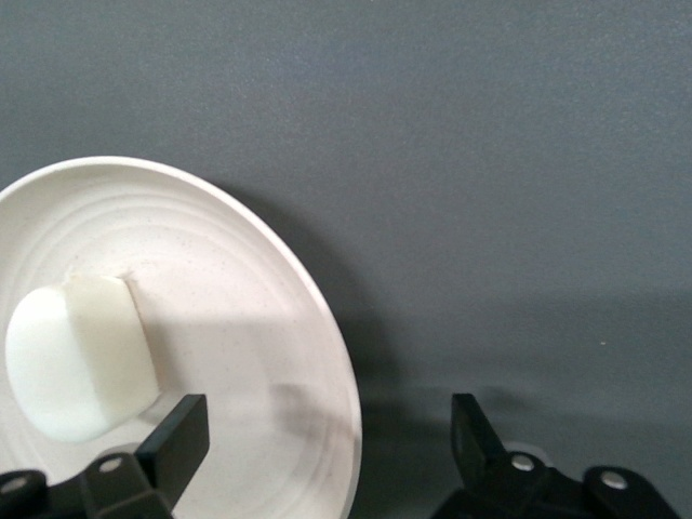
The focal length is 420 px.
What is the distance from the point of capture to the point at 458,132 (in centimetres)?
15.2

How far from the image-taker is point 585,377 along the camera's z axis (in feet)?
0.50

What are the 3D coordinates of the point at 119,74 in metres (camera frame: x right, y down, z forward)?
(-0.098, -0.080, 0.178)

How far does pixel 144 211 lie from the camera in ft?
0.58

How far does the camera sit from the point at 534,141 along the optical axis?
0.15m

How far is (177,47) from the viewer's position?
0.558 feet

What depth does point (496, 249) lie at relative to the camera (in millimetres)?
154

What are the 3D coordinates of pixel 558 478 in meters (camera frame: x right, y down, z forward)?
(0.052, 0.054, 0.104)

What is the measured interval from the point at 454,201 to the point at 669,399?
105 mm

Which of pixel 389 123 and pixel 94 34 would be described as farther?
pixel 94 34

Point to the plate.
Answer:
[260, 314]

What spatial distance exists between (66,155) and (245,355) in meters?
0.12

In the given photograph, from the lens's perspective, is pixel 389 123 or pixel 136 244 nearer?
pixel 389 123

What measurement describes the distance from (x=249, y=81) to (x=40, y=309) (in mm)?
118

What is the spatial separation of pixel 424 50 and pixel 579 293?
0.342 feet

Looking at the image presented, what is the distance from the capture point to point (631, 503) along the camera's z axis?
0.291ft

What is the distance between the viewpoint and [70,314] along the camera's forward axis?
0.510ft
